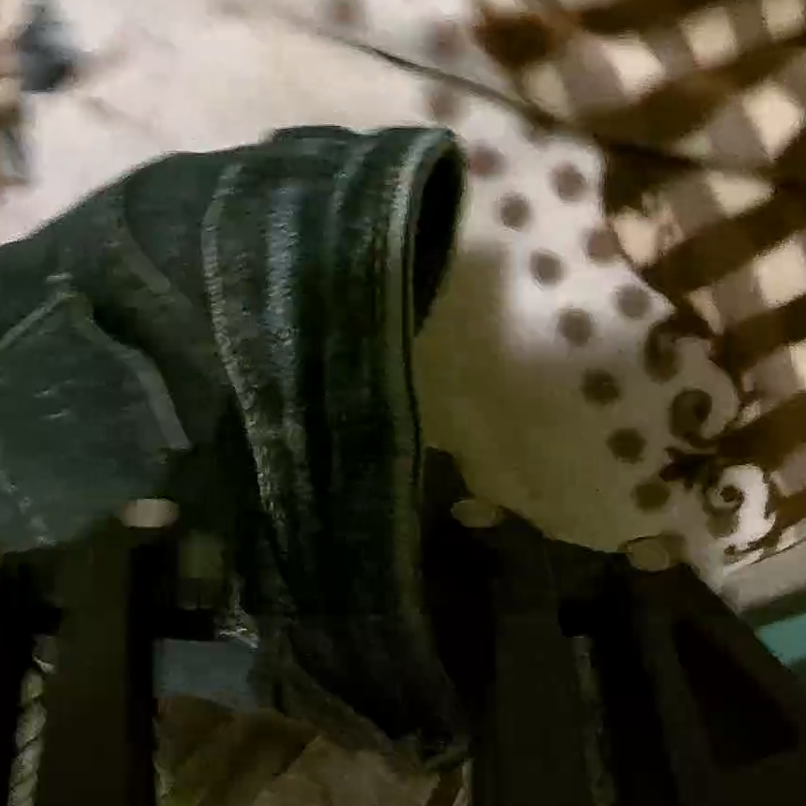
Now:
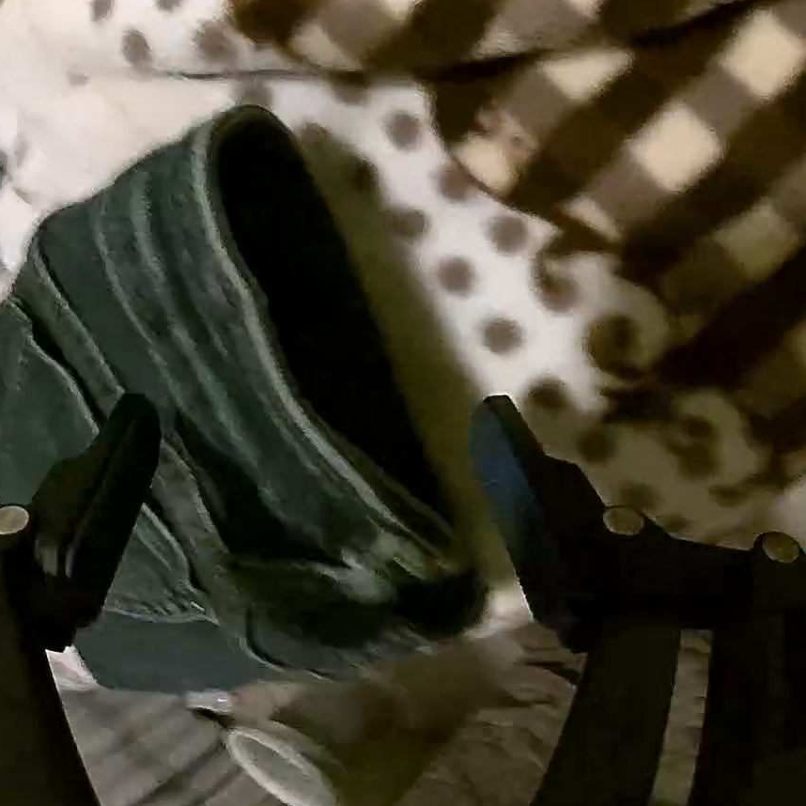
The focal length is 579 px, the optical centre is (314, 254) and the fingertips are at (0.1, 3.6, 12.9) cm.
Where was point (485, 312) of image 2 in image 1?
[589, 364]
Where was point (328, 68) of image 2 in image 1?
[540, 107]
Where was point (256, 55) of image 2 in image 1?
[479, 69]
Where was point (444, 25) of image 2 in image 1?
[661, 117]
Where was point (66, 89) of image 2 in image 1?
[210, 15]
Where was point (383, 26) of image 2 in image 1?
[615, 97]
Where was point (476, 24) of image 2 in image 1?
[685, 126]
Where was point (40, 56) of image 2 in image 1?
out of view
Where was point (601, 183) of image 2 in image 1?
[723, 284]
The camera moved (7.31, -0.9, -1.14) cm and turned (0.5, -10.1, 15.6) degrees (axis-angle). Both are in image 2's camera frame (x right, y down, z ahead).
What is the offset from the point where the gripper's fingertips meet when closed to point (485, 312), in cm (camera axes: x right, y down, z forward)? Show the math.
Match in image 1: (589, 364)
Lens distortion: too large to triangulate
Depth ≈ 15.8 cm
Right of the camera = (x - centre x) × depth / focal length = (485 - 314) × 15.8 / 579 = 4.7 cm
Down from the camera = (y - centre y) × depth / focal length = (312 - 254) × 15.8 / 579 = 1.6 cm
Offset = (right, down, depth) - fingertips = (4.7, 1.6, 15.8) - (0.1, 3.6, 12.9) = (4.6, -2.0, 2.9) cm
Is that point where the fingertips would close? no
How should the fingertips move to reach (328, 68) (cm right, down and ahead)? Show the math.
Match in image 1: (540, 107)
Lens distortion: significant, but it mostly cancels in the depth
With the camera's turn undone = (540, 107) rotated by (-0.5, 10.1, -15.6) degrees = (612, 26)
Disparity in x = 612 - 328 = 284 px
Pixels from centre = 612 - 314 = 298 px
Depth = (focal length × move right - pixels from centre × move ahead) / disparity = (579 × 7.31 - 298 × (-1.14)) / 284 = (4232.49 - (-339.72)) / 284 = 4572.21 / 284 = 16.1 cm
Right of the camera ≈ 0.4 cm
Down from the camera ≈ -5.4 cm
Offset = (right, down, depth) - fingertips = (0.4, -5.4, 16.1) - (0.1, 3.6, 12.9) = (0.3, -9.0, 3.2) cm
Is that point where the fingertips would close? no
